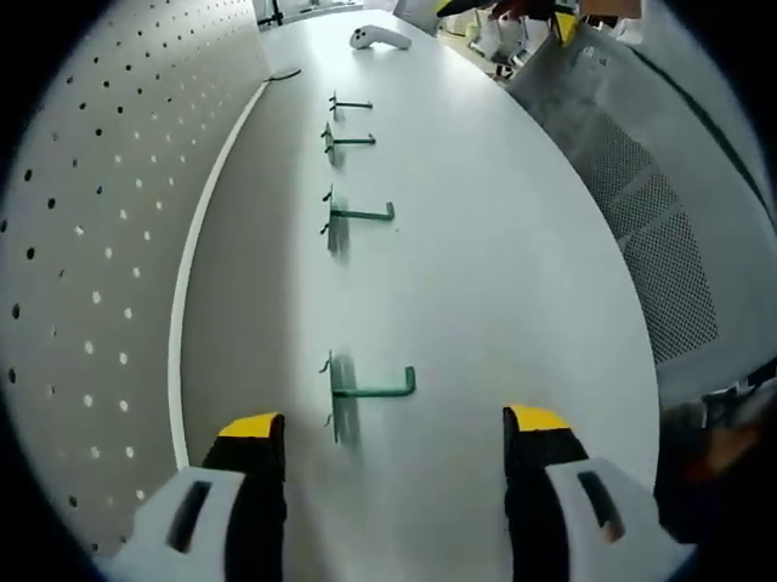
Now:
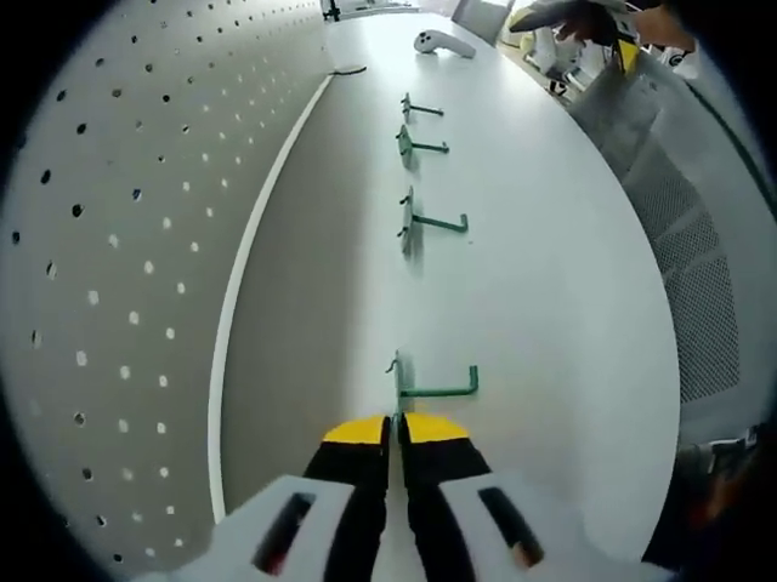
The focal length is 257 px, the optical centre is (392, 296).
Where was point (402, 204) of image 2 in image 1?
[325, 201]
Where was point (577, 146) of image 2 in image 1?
[516, 122]
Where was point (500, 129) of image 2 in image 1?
[433, 114]
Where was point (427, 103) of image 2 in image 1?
[357, 98]
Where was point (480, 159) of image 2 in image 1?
[409, 146]
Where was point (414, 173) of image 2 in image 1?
[339, 169]
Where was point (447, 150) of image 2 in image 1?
[374, 142]
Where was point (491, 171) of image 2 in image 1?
[420, 157]
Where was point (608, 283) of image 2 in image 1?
[557, 254]
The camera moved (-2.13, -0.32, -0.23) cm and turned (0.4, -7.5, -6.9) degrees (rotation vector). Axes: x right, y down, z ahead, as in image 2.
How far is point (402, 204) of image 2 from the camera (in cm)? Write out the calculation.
In image 1: (325, 201)
Lens distortion: small
With the camera's turn undone = (325, 201) rotated by (-0.4, 7.5, 6.9) degrees = (371, 200)
Shift in x = 371 - 402 = -31 px
Pixels from centre = 371 - 392 = -21 px
Depth = (focal length × move right - pixels from centre × move ahead) / shift = (257 × (-2.13) - (-21) × (-0.23)) / (-31) = (-547.41 - 4.83) / (-31) = -552.24 / (-31) = 17.8 cm
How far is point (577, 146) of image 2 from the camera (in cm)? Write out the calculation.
In image 1: (516, 122)
Lens distortion: too large to triangulate
Depth ≈ 19.6 cm
